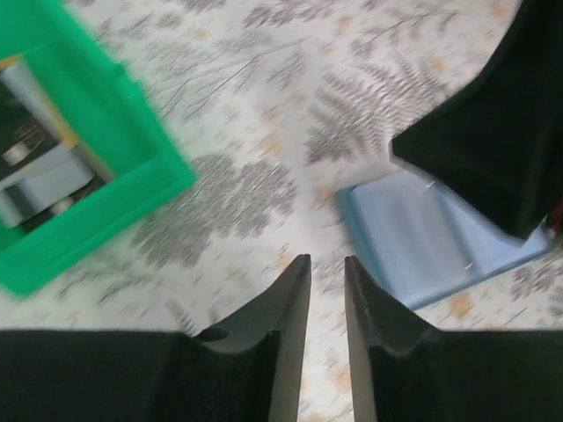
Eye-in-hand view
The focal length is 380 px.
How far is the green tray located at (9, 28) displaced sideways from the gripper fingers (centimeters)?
22.7 centimeters to the left
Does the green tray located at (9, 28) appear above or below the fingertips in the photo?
above
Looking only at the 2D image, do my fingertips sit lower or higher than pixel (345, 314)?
higher
